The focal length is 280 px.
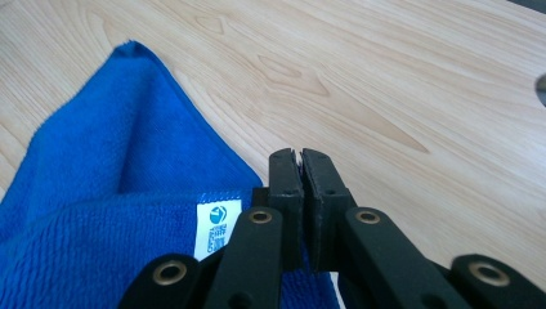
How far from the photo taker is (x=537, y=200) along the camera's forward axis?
0.156 meters

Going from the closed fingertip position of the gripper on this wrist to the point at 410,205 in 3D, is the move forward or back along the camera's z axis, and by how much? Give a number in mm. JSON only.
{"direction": "forward", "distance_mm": 42}

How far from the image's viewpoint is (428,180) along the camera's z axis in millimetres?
161

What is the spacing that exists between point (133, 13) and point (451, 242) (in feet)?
0.915

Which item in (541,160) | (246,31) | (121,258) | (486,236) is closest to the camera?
(121,258)

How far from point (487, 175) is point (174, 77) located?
0.688 ft

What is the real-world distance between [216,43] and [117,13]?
0.093m

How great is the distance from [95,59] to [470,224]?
26.7 centimetres

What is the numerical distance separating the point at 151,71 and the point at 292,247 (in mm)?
164

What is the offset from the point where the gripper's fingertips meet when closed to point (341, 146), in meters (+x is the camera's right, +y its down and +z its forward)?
(0.034, -0.011, 0.060)

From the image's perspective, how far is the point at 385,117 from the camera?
0.599 feet

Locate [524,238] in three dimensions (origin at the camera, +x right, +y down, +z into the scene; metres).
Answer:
(0.133, 0.045, 0.146)

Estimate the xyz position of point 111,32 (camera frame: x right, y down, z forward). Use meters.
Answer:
(-0.127, -0.096, 0.220)

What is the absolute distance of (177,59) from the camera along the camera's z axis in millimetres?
206

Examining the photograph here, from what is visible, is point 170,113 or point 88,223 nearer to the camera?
point 88,223

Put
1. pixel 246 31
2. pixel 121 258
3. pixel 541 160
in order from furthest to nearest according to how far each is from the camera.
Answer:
pixel 246 31, pixel 541 160, pixel 121 258

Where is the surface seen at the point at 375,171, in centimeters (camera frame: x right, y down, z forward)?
(6.0, 1.0, 16.4)

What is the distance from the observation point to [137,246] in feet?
0.323

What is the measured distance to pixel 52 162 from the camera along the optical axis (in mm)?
123

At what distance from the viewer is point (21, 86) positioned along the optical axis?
19.3 centimetres

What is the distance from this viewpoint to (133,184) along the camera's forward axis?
0.144 meters

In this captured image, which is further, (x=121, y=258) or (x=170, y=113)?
(x=170, y=113)

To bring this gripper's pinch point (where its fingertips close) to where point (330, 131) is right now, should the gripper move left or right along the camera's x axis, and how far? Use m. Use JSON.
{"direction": "right", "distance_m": 0.028}

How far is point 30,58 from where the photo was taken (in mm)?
206

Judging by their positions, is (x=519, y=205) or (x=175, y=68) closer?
(x=519, y=205)

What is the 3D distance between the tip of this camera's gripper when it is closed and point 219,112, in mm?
90
